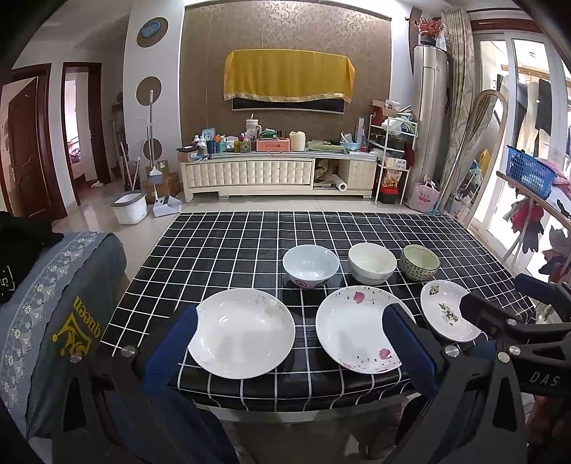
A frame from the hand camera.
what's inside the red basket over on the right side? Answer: the basket on the right is blue, not red
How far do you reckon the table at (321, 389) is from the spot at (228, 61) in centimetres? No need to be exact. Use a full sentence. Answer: Measured in 3D, the distance from the table at (321, 389) to the spot at (228, 61) is 218cm.
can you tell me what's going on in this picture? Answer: a gripper reaches over a table with a dark checked cloth, set with white plates and a row of cups or bowls, in a cluttered living space.
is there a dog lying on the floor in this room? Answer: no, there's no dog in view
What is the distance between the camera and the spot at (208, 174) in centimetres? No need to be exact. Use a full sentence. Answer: The spot at (208, 174) appears at a camera distance of 172cm.
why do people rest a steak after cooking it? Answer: so it keeps more of its juices
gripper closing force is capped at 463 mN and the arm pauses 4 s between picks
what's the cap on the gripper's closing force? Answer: 463 mN
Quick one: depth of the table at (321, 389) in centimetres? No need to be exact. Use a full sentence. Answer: The range from the camera to the table at (321, 389) is 27cm.
